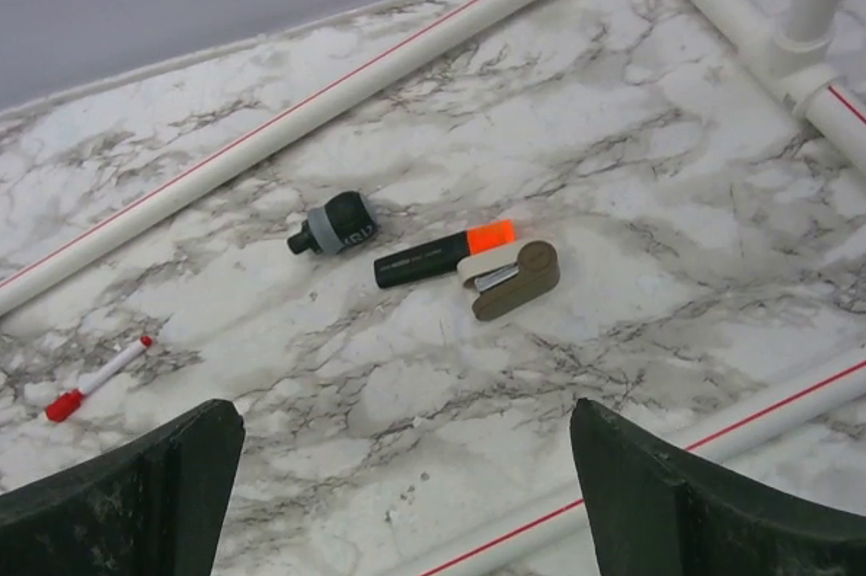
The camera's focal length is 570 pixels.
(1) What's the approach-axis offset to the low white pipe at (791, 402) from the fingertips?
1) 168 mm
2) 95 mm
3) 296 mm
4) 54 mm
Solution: 2
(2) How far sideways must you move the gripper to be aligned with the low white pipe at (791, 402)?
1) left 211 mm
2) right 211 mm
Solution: 2
